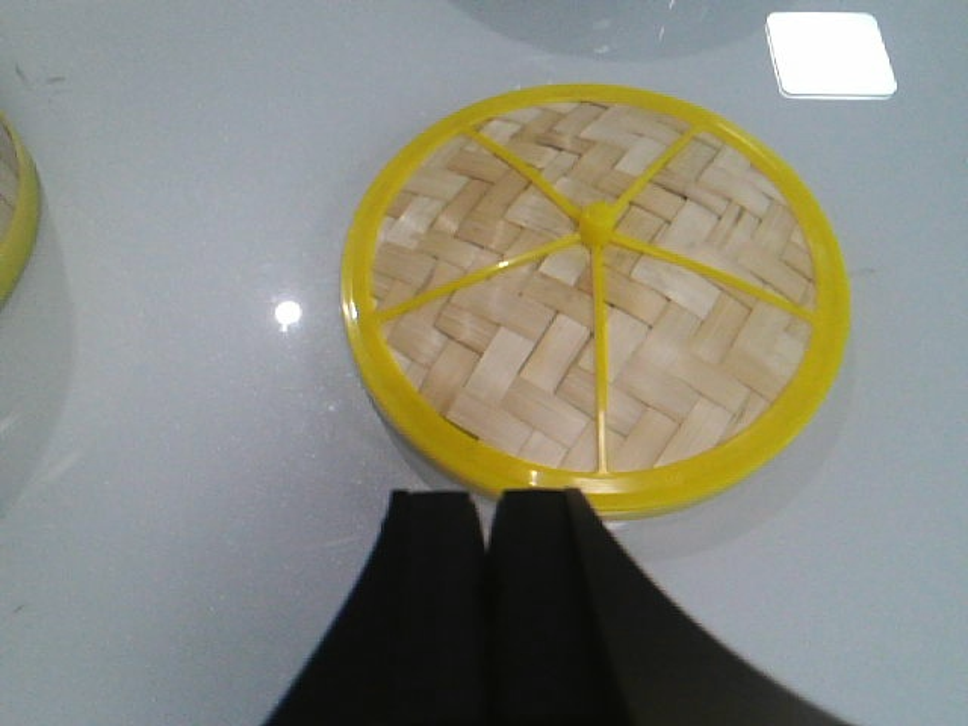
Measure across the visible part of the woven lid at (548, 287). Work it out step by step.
Real size ≈ 21.1 cm
Endpoints: (347, 250), (842, 343)
Apparent size = √((842 − 347)² + (343 − 250)²) = 504 px
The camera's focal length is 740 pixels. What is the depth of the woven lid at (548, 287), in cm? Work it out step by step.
Depth = focal length × real size ÷ apparent size = 740 × 21.1 ÷ 504 = 31.0 cm
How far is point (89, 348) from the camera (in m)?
0.328
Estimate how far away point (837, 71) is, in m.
0.406
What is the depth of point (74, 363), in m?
0.324
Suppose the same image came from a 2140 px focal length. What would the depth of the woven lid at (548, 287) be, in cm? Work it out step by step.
Depth = focal length × real size ÷ apparent size = 2140 × 21.1 ÷ 504 = 89.6 cm
